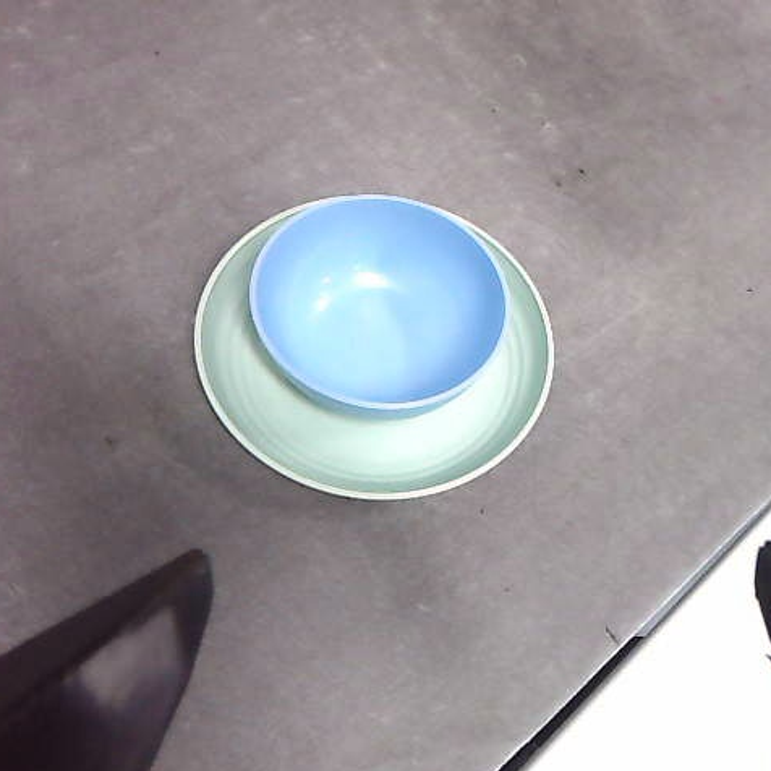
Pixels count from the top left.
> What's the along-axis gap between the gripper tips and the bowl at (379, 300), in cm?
About 33.2 cm, forward only.
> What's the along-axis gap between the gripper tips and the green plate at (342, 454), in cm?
About 25.4 cm, forward only.
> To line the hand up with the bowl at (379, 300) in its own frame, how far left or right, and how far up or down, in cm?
To line the gripper up with the bowl at (379, 300) in its own frame, it should move 6.6 cm to the left and 3.4 cm down.
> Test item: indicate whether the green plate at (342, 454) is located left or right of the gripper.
Easy: left.
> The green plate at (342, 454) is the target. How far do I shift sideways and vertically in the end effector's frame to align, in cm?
Move the gripper 7.9 cm to the left and 10.1 cm down.
